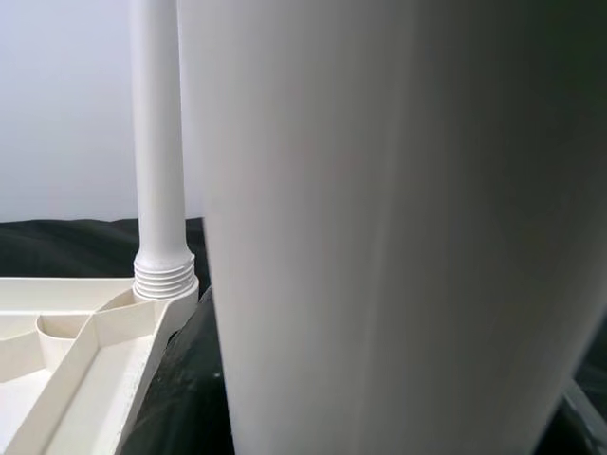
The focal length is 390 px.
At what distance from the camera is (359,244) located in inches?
1.90

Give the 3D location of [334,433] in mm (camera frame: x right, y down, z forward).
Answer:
(5, 34, 61)

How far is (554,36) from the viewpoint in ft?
0.13

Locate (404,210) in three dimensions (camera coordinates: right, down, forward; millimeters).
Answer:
(12, -1, 46)

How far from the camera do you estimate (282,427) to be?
0.208 feet

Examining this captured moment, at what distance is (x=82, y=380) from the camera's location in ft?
0.86

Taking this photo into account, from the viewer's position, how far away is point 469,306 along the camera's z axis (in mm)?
50

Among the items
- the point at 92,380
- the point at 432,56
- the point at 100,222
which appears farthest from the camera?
the point at 100,222

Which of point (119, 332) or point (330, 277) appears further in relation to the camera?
point (119, 332)

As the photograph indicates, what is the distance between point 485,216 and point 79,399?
0.946ft

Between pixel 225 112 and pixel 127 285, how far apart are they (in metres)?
0.33

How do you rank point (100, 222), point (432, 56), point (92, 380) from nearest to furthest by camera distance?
point (432, 56) → point (92, 380) → point (100, 222)

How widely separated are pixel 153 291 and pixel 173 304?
0.02m

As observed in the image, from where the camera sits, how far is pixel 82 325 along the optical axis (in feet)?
0.98

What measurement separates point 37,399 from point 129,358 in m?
0.07

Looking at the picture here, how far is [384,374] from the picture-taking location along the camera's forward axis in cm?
5.5

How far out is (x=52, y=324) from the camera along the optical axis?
11.63 inches

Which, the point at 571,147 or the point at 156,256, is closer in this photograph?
the point at 571,147

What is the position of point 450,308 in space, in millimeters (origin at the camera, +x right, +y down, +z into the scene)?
(19, 12, 50)

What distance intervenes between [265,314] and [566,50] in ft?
0.16

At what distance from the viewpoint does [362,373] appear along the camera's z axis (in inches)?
2.18

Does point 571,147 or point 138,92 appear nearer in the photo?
point 571,147

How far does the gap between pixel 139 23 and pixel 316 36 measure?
0.28 metres
